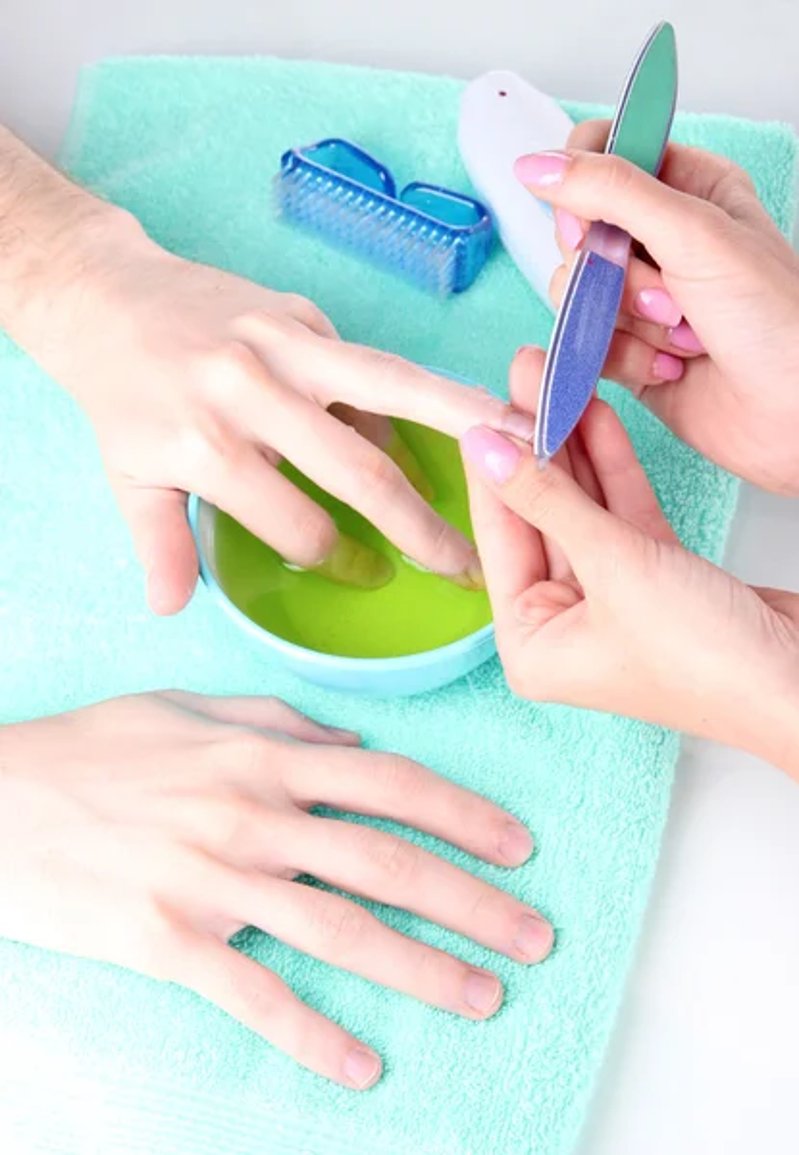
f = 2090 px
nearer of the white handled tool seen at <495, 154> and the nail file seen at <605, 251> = the nail file
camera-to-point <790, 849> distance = 81.5 centimeters
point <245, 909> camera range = 76.7 centimeters
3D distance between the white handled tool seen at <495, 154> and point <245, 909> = 35.5 centimeters
